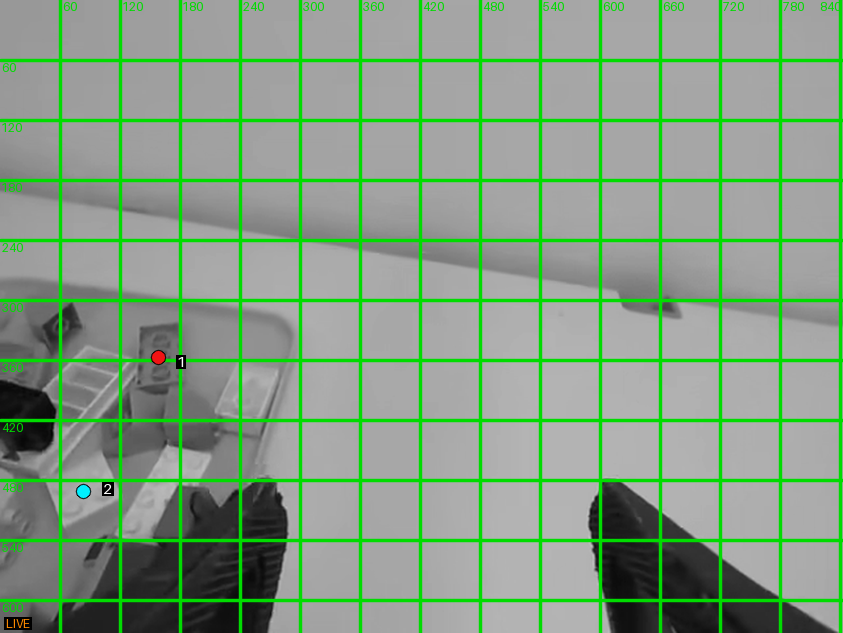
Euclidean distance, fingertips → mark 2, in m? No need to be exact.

0.30

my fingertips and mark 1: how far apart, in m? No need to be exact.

0.37

